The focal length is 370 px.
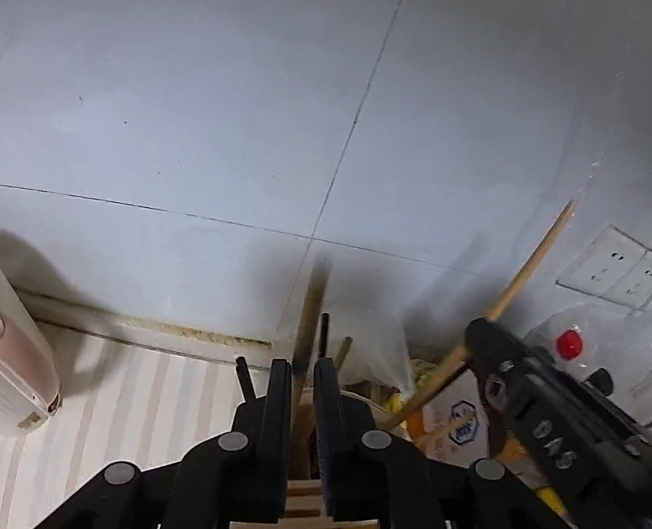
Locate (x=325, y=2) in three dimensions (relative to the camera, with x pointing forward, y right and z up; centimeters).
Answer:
(17.1, 0.3, 15.1)

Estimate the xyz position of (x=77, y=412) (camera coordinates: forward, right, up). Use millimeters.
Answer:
(353, -308, -185)

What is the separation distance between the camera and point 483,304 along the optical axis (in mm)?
402

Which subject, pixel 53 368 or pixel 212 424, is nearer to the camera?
pixel 53 368

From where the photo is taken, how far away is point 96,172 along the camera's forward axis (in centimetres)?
25.2

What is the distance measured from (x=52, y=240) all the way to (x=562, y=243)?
53.5 centimetres

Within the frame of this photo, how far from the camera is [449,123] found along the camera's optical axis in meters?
0.234

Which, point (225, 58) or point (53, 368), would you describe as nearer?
point (225, 58)

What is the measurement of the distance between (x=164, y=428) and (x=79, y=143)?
337 millimetres

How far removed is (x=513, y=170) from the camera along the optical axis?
0.262 meters

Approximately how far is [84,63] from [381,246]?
0.286 meters

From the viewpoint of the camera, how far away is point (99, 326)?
0.412 meters

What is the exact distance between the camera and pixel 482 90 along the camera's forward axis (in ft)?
0.695

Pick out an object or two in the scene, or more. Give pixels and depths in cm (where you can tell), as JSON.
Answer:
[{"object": "worktop", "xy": [150, 404], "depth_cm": 39.6}, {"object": "tiled wall", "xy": [235, 76], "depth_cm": 20.6}, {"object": "dark-tipped wooden stick", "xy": [309, 321]}]

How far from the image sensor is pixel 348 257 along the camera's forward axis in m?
0.338

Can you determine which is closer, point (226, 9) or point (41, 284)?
point (226, 9)

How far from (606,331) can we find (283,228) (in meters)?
0.484

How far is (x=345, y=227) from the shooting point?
0.310 meters
